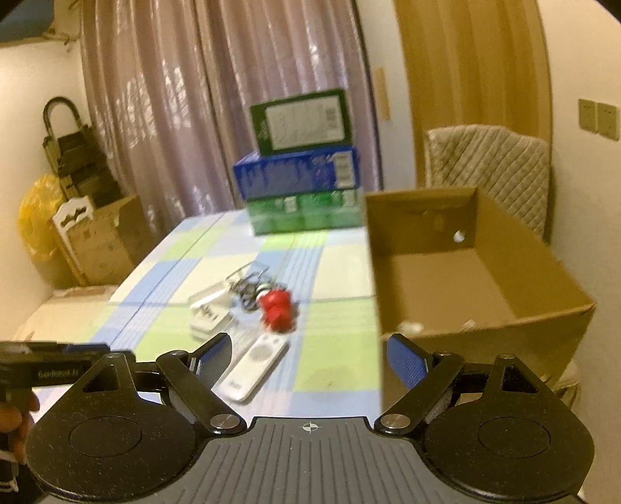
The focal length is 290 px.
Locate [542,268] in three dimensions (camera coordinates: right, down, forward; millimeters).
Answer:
(275, 1, 264)

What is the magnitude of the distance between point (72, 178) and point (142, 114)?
639 millimetres

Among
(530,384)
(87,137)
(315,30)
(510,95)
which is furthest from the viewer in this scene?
(87,137)

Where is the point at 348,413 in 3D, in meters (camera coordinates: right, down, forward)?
(0.043, 0.160, 0.289)

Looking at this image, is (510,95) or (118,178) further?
(118,178)

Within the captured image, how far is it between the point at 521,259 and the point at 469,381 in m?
0.34

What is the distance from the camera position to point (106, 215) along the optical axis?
109.2cm

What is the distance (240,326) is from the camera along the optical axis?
44.8 centimetres

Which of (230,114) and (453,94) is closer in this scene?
(453,94)

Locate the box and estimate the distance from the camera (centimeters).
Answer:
(446, 279), 45.2 centimeters

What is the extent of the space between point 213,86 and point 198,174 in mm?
576

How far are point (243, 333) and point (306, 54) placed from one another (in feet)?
4.85

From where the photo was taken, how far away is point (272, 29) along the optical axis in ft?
3.87

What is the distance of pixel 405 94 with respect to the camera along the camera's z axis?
700 mm

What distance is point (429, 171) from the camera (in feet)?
2.44

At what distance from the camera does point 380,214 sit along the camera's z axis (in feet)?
1.61

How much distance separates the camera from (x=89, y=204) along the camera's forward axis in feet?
4.45

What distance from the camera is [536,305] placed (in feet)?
0.93
